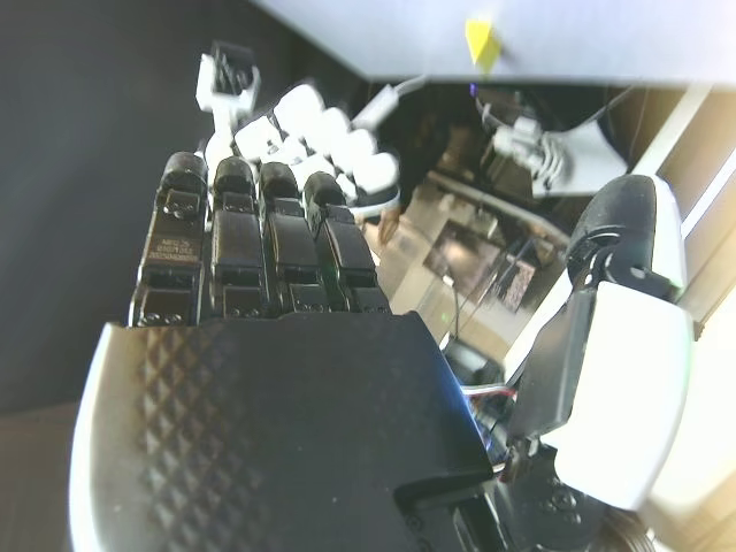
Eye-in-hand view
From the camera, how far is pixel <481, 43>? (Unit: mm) 324
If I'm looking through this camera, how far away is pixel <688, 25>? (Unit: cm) 19.4
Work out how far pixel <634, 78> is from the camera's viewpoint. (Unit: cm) 27.4
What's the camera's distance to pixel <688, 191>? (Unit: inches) 15.5
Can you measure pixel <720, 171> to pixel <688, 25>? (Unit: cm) 26.1
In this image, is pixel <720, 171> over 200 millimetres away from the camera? yes
